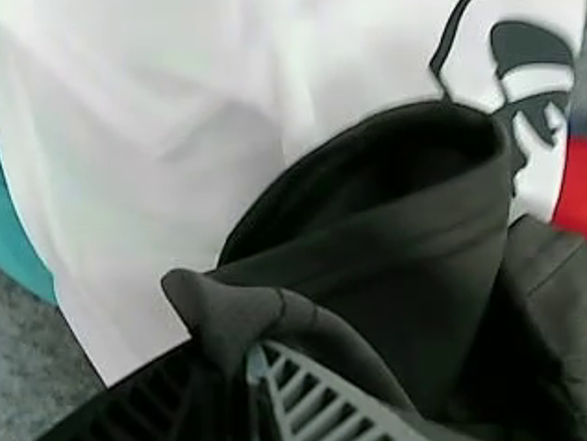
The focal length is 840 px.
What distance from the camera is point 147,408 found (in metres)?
0.113

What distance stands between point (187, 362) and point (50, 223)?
6.29 inches

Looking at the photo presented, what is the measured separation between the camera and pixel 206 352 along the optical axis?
12.8 cm

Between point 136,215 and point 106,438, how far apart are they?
16.9cm

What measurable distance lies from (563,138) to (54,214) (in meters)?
0.162

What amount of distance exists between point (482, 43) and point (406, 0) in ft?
0.091

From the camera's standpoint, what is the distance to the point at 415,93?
26.0 cm

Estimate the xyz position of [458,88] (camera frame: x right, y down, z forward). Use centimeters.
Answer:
(5.1, -4.1, 26.1)

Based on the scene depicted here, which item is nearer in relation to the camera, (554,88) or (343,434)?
(343,434)

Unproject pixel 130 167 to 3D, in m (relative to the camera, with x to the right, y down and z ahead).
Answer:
(-0.053, -0.017, 0.269)

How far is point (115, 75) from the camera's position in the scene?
0.891 feet

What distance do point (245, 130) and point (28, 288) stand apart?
0.297 feet

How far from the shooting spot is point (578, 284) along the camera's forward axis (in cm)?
22.8

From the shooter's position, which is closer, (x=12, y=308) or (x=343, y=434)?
(x=343, y=434)

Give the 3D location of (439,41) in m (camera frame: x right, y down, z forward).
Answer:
(0.046, -0.057, 0.269)

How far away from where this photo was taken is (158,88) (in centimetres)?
26.9

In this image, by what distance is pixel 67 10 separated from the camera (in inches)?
10.91

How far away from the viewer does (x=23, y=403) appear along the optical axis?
278 mm

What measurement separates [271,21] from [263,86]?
0.84 inches

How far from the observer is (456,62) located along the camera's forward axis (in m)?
0.266
